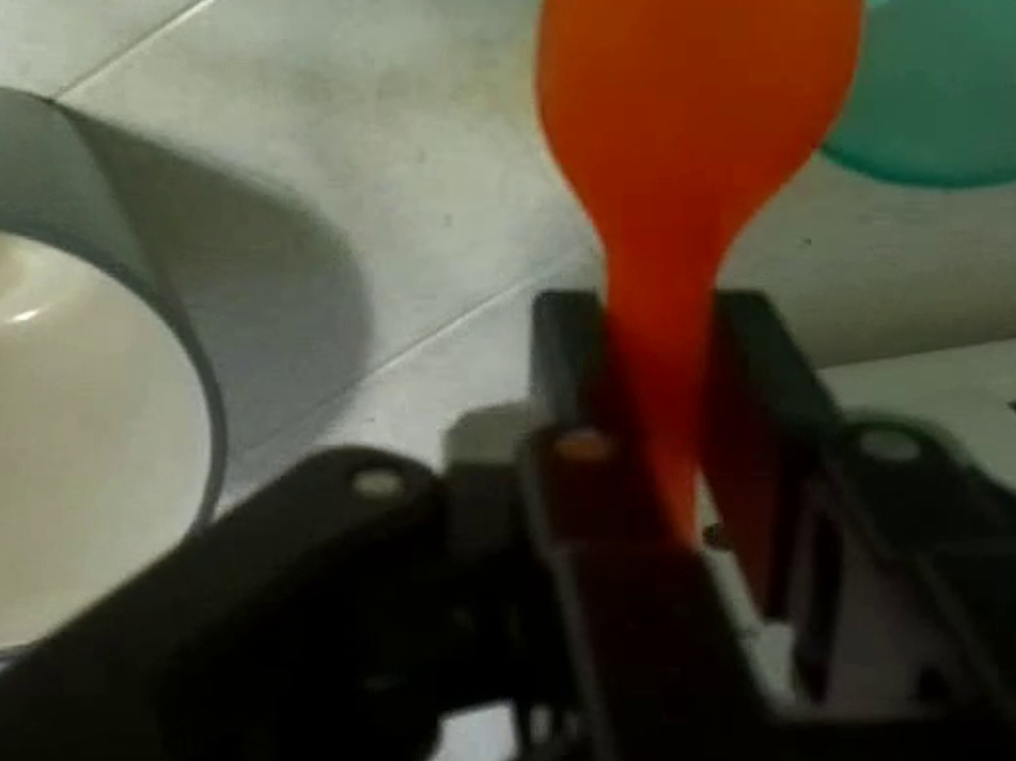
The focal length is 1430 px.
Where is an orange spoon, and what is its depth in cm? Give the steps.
Pixel: (699, 20)
Opposite edges: (537, 82), (800, 164)
Apparent size = √((800 − 537)² + (164 − 82)²) = 275 px
Physical size ≈ 2.9 cm
Depth = focal length × physical size ÷ apparent size = 1430 × 2.9 ÷ 275 = 15.1 cm
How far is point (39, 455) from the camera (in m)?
0.30
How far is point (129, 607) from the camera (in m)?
0.10
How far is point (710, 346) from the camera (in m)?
0.16
